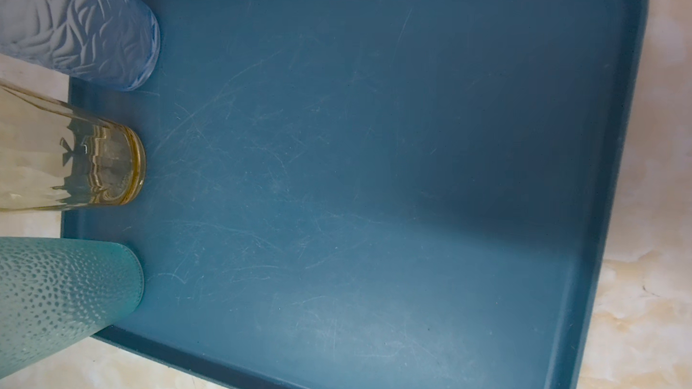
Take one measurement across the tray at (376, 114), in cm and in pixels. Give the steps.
Actual size ≈ 30.8 cm
Edge pixels: (142, 139), (607, 223)
Apparent size = √((607 - 142)² + (223 - 139)²) = 473 px
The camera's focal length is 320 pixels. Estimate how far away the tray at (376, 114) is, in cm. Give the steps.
Depth = focal length · actual size / apparent size = 320 · 30.8 / 473 = 20.8 cm
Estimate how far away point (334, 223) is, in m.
0.208
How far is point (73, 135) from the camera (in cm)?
20.3
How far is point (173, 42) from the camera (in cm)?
23.7
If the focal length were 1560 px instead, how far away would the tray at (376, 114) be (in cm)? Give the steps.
Depth = focal length · actual size / apparent size = 1560 · 30.8 / 473 = 101.6 cm
